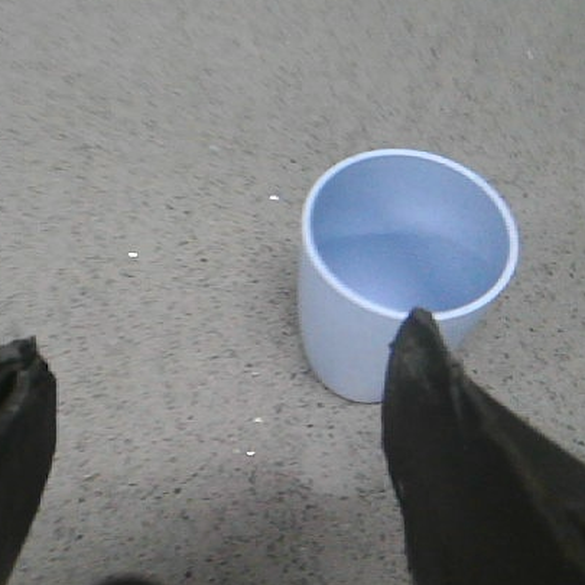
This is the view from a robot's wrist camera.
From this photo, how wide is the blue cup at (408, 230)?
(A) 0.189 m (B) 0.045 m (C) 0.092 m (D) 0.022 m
C
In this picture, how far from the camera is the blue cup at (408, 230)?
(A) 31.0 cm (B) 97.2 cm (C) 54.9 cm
A
